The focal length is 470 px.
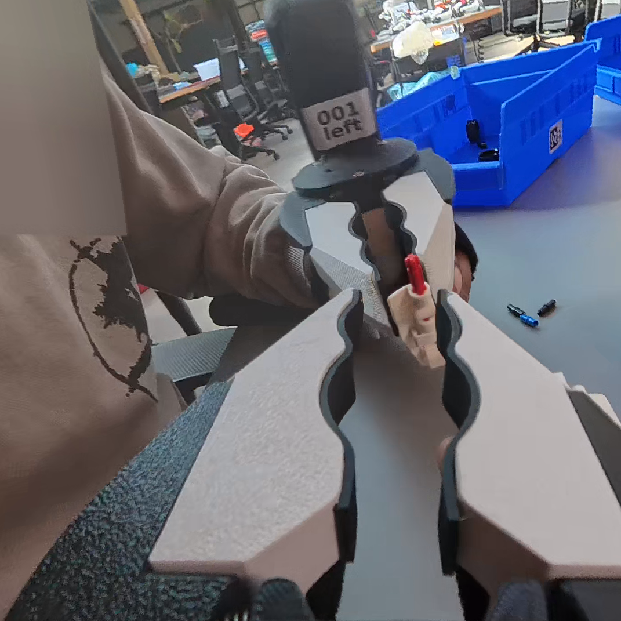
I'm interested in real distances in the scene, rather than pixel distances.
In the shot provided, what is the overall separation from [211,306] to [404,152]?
0.28 meters

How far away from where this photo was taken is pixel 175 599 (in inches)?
2.43

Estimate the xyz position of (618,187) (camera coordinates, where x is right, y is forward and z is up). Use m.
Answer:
(0.308, 0.419, 0.124)

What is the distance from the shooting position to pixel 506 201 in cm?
46.3

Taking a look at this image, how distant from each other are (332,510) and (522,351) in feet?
0.18

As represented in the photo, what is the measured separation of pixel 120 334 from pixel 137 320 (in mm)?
23

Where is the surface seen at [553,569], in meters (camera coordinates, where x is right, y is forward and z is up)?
(0.032, 0.055, -0.034)

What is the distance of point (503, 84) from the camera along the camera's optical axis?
2.164 ft

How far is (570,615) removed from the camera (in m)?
0.05

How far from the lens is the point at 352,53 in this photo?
251 millimetres

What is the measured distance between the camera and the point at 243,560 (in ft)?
0.21

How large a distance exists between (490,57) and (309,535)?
5.38 meters

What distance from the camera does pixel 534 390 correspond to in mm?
85

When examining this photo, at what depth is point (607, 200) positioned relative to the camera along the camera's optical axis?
1.326 feet

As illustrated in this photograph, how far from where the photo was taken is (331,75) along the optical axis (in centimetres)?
25.8

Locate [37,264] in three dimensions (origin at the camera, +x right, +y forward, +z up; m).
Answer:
(-0.136, 0.279, 0.023)
